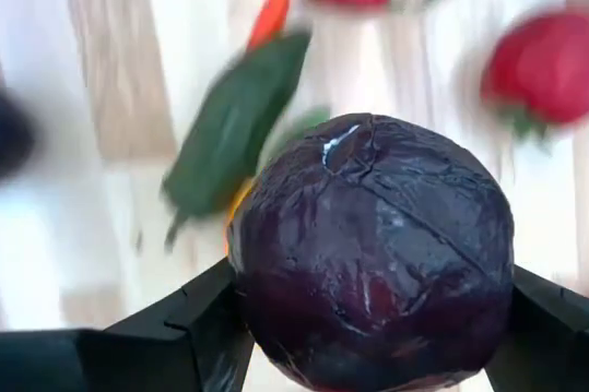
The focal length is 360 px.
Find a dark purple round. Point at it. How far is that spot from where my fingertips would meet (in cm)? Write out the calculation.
Where the fingertips would meet: at (359, 259), depth ≈ 10.9 cm
Dark purple round: at (375, 253), depth ≈ 6.7 cm
Forward = object depth − fingertip depth = 6.7 − 10.9 = -4.2 cm
Right of the fingertips ≈ -0.1 cm
Down from the fingertips ≈ -0.8 cm
Straight-line distance = √(forward² + right² + down²) = √((-4.2)² + (-0.1)² + (-0.8)²) = 4.3 cm
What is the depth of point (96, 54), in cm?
20.8
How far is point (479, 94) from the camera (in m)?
0.232
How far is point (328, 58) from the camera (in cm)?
22.1
